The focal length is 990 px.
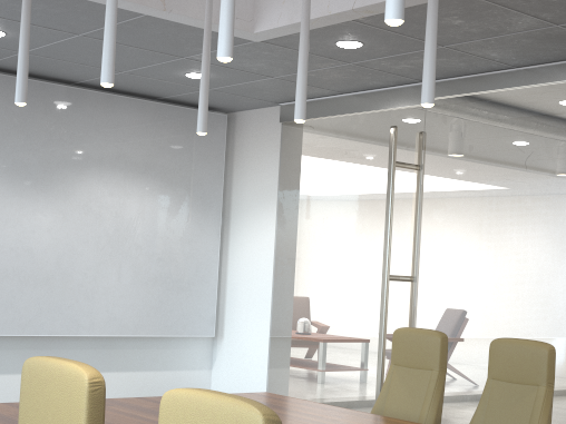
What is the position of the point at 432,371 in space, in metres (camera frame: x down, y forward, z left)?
(1.02, 6.34, -0.96)

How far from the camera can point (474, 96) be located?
8556 millimetres

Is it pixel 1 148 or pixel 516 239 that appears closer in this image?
pixel 516 239

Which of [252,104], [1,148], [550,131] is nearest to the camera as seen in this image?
[550,131]

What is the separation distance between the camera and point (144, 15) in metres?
7.08

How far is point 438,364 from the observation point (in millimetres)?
6325

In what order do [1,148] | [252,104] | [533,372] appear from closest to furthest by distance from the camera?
[533,372], [1,148], [252,104]

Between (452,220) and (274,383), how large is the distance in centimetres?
280

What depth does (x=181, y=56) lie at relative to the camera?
27.5 ft

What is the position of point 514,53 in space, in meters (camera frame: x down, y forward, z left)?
(-1.21, 7.71, -1.77)

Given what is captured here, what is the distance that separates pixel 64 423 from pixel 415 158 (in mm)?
6439

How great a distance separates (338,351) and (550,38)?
3753mm

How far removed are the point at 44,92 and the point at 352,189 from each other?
10.3 ft

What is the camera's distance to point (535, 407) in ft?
18.7

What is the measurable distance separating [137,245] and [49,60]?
7.43ft

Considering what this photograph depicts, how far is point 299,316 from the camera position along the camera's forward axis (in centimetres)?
1000

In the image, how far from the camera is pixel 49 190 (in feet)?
31.4

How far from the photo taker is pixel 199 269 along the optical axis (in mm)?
10740

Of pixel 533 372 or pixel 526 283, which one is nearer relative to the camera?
pixel 533 372

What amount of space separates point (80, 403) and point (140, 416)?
247 centimetres

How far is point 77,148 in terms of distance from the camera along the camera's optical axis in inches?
385

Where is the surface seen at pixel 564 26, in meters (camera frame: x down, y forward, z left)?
(-1.26, 6.84, -1.91)

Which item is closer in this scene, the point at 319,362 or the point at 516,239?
the point at 516,239
